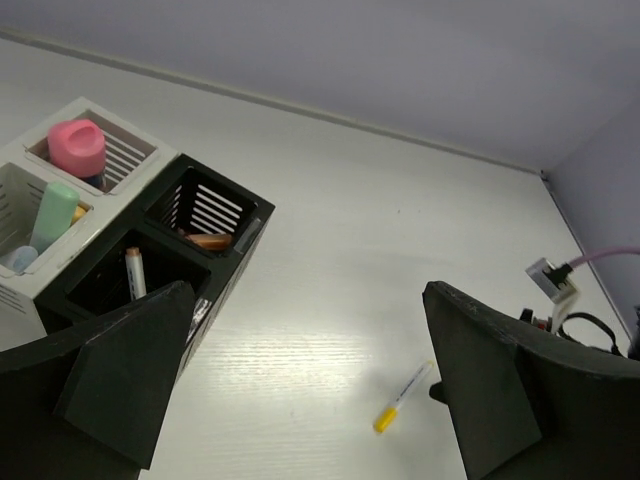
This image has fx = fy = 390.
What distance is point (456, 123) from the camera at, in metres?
roughly 0.825 meters
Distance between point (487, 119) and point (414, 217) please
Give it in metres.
roughly 0.330 meters
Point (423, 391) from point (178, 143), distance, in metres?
roughly 0.475 meters
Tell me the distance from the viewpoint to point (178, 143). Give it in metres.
roughly 0.558 meters
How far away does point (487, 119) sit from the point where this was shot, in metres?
roughly 0.824 meters
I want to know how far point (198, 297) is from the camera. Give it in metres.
roughly 0.310 meters
